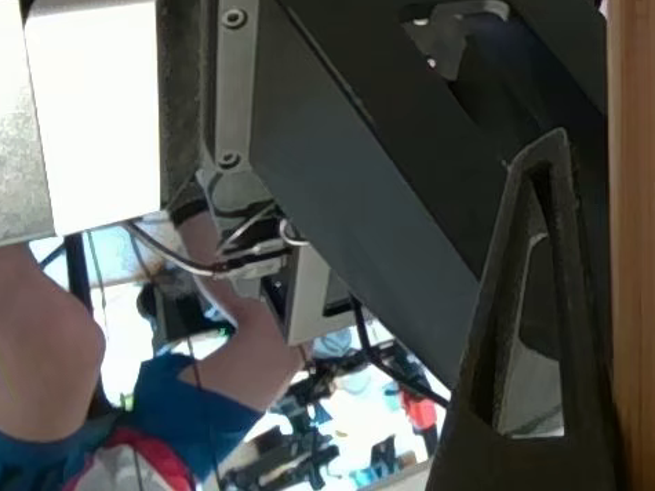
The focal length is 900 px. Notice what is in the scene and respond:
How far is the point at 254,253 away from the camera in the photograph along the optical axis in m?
0.549

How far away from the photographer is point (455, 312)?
32.9cm

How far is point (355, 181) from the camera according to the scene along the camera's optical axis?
37.7 cm

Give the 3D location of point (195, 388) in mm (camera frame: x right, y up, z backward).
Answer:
(-215, -239, -1609)

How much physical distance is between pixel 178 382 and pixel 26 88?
125.7 cm

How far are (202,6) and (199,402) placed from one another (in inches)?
49.12

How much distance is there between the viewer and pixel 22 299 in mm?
1293

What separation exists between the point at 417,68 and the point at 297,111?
0.204 ft

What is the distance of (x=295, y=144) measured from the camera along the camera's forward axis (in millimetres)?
423

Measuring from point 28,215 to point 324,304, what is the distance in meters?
0.187

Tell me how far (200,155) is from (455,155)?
172 mm

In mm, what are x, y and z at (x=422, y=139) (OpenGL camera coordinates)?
(37, 41, -349)

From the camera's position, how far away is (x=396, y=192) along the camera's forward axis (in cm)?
34.6

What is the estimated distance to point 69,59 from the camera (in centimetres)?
39.2

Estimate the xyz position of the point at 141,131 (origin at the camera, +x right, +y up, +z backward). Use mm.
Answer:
(-83, 53, -436)

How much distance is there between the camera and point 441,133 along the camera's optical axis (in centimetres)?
35.3

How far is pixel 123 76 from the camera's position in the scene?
0.409 meters
